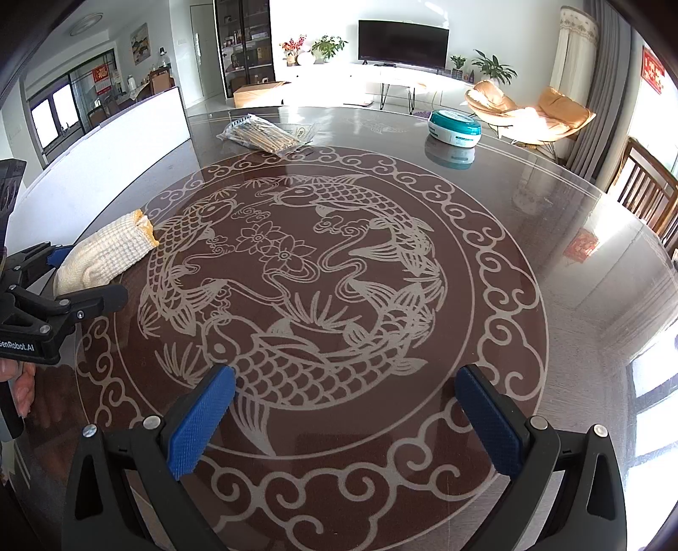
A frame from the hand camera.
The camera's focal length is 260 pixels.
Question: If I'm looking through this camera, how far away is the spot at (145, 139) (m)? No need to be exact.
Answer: It's 0.24 m away.

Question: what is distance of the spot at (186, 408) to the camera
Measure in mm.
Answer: Approximately 71 mm.

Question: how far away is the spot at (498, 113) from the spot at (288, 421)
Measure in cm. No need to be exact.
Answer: 172 cm

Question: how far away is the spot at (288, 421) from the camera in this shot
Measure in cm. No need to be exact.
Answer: That's 10 cm.

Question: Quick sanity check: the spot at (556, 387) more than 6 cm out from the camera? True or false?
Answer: True.

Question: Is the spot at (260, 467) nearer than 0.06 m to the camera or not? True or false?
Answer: False.

